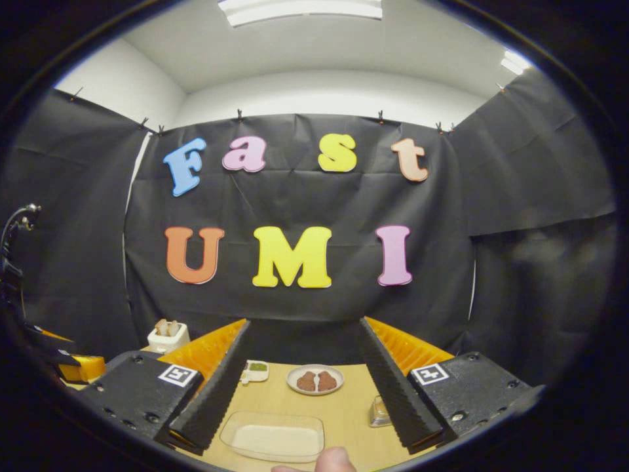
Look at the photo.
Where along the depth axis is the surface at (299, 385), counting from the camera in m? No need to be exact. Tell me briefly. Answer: From the viewpoint of this photo, the surface at (299, 385) is 0.54 m away.
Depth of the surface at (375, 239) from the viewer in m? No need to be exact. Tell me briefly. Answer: The range from the camera to the surface at (375, 239) is 0.94 m.
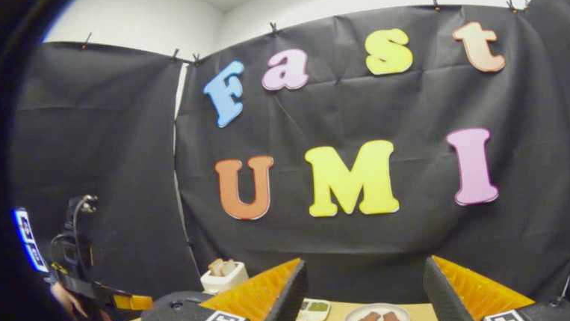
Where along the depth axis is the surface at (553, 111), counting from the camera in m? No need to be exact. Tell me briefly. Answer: From the viewpoint of this photo, the surface at (553, 111) is 0.45 m away.
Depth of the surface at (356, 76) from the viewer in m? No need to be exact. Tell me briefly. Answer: The range from the camera to the surface at (356, 76) is 0.90 m.
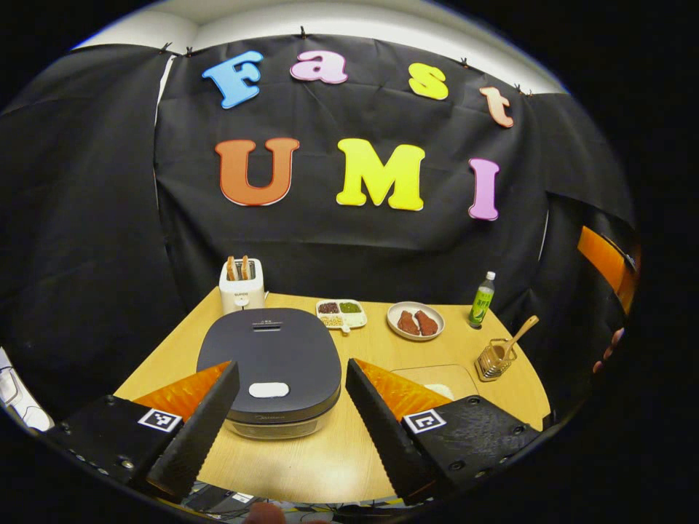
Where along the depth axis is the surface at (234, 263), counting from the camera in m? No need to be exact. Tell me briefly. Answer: From the viewpoint of this photo, the surface at (234, 263) is 0.64 m away.
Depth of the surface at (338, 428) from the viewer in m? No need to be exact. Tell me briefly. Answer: The range from the camera to the surface at (338, 428) is 0.32 m.
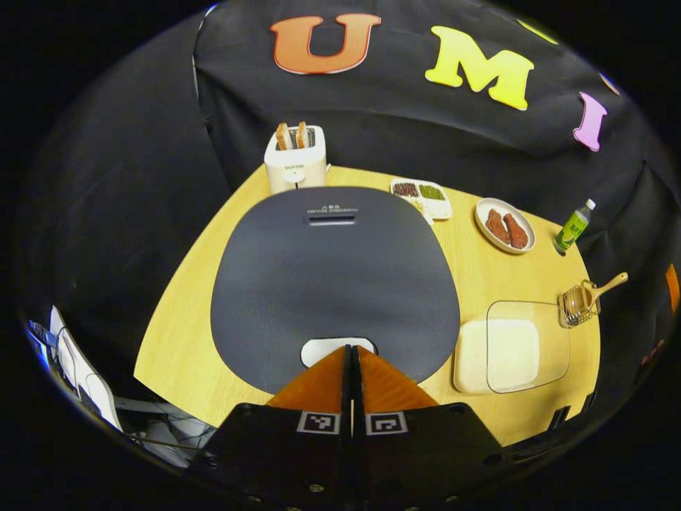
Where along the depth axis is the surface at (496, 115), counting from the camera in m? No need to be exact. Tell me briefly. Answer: From the viewpoint of this photo, the surface at (496, 115) is 0.42 m away.
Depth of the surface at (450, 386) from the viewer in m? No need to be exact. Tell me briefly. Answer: The range from the camera to the surface at (450, 386) is 0.26 m.
